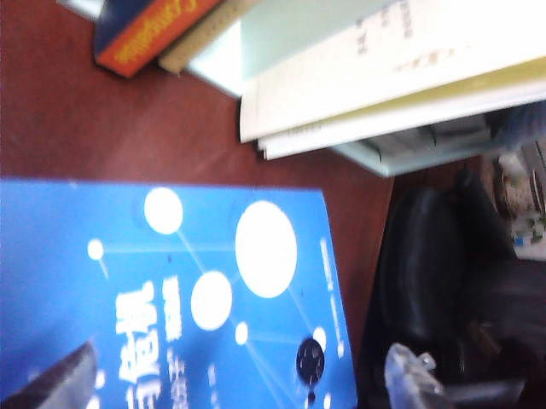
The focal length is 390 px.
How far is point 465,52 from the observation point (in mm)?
184

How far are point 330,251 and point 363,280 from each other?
0.058 meters

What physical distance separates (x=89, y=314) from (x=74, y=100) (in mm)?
100

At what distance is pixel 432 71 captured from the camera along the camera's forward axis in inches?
7.57

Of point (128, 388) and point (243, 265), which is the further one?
point (243, 265)

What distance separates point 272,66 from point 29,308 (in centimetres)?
18.7

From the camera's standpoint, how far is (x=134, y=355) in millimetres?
184

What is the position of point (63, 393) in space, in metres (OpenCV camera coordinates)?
(-0.046, 0.040, 0.082)

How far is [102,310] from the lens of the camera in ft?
0.582

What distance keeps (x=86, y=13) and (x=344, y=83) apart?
0.457ft

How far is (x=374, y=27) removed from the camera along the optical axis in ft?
0.690

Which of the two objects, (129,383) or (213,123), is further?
(213,123)

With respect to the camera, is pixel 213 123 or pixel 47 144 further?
pixel 213 123

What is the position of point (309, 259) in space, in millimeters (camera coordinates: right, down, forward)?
(23, 42, 301)

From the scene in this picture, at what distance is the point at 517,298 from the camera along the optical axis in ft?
3.246

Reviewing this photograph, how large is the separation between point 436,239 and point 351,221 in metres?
0.749

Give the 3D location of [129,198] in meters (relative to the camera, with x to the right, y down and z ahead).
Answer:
(-0.077, -0.004, 0.197)

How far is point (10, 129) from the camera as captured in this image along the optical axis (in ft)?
0.534

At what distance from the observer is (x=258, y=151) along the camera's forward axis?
0.915 feet

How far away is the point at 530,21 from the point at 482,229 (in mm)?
1037

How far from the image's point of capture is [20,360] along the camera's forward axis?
15.1 centimetres
